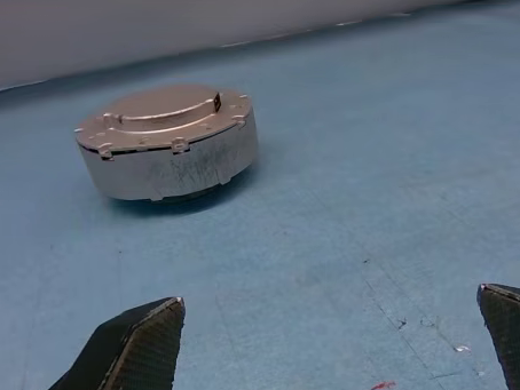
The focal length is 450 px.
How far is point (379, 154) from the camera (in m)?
0.263
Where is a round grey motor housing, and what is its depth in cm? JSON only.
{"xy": [170, 142], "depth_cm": 21.0}
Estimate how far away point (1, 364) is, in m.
0.159
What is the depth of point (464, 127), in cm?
28.4
